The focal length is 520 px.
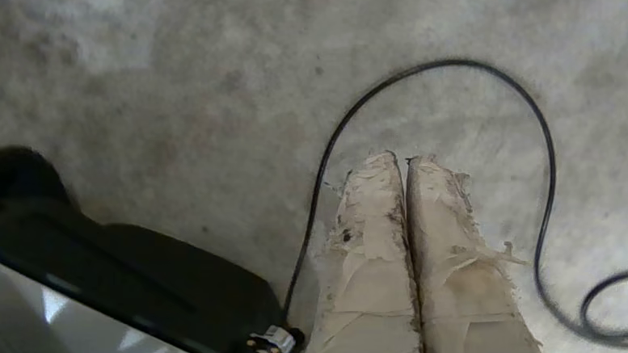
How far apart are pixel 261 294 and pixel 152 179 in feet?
0.539

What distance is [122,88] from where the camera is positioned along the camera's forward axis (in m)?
0.523

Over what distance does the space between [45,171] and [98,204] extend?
62 mm

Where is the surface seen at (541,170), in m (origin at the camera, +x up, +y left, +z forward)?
(0.007, -0.237, 0.524)

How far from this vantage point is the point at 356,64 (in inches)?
19.69

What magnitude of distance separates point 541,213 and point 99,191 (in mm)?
469

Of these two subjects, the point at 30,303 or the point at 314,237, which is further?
the point at 314,237

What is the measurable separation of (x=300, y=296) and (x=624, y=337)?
0.400 meters

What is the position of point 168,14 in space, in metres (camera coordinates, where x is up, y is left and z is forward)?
(0.148, 0.133, 0.497)

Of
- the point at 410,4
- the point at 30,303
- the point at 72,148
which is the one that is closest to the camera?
the point at 30,303

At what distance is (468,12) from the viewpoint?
18.82 inches

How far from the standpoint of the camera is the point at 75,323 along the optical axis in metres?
0.319

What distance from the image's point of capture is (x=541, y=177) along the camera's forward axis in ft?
1.730

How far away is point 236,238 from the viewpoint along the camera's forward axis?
0.571m

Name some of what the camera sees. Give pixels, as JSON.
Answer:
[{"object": "black cable", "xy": [550, 145]}]

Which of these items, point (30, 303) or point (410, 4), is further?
point (410, 4)

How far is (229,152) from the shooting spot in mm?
537

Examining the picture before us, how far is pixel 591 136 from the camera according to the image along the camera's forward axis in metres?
0.510
